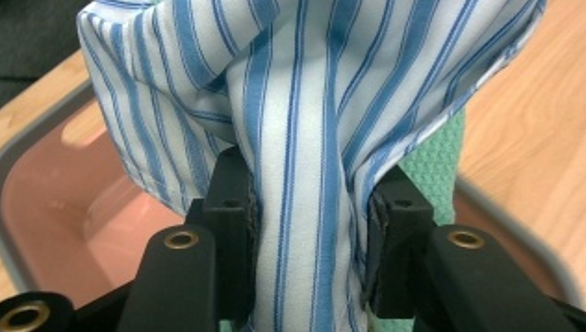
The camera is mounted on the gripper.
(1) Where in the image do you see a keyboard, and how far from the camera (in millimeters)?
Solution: I can't find the keyboard in this picture.
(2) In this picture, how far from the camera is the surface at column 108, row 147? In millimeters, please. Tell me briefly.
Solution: 278 mm.
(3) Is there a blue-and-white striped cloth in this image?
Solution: Yes.
